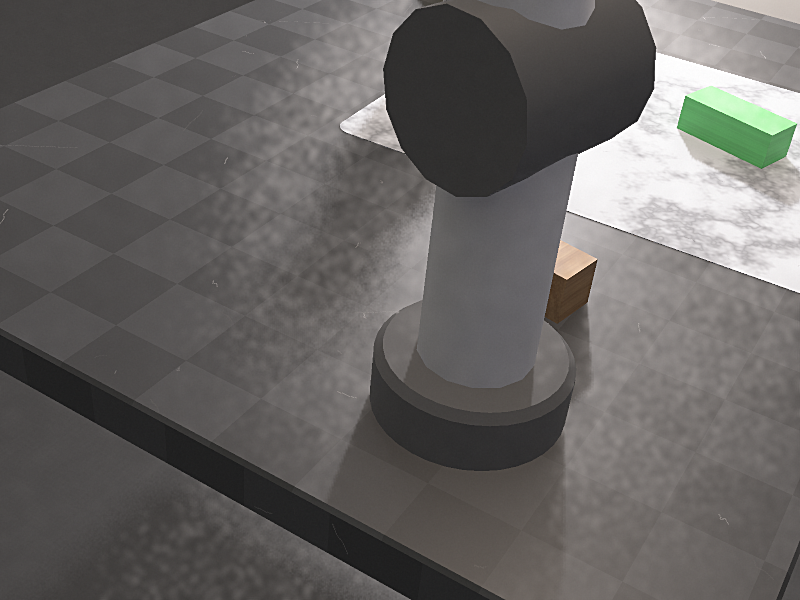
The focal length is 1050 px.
Let me check the distance from the block at (x=736, y=126) to the spot at pixel (x=444, y=311). In cm, please. Round it. Answer in JSON. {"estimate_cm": 38}
The block at (x=736, y=126) is how far from the camera? In cm, please. Round it. Answer in JSON. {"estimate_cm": 73}
Camera-to-spot at pixel (x=618, y=64) range? In cm, please. Round it. Answer in JSON. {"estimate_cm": 38}
Guess how far the spot at pixel (x=680, y=10) is from the lens. In cm, please. Round it. Answer in JSON. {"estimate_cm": 97}
What's nearer the camera in this picture, the spot at pixel (x=444, y=311) or the spot at pixel (x=755, y=18)? Answer in JSON. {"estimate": "spot at pixel (x=444, y=311)"}
How far is the spot at pixel (x=618, y=64) from the spot at pixel (x=733, y=287)? In cm, please. Round it. Answer in JSON. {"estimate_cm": 26}
